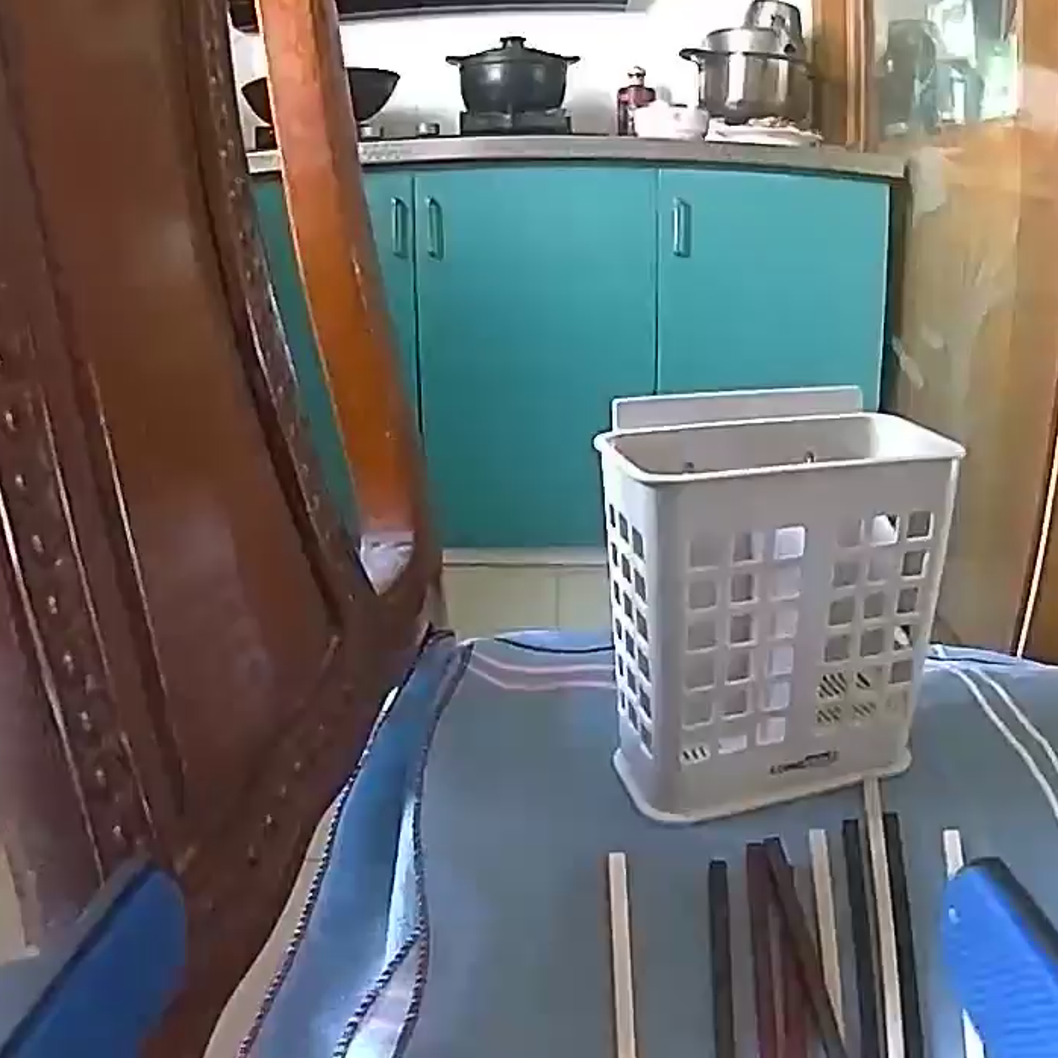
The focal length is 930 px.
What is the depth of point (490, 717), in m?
0.450
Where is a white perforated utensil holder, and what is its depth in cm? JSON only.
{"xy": [776, 604], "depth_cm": 36.4}
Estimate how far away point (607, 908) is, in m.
0.345
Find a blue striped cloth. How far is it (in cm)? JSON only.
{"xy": [493, 967], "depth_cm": 31.3}
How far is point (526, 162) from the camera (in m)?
1.465
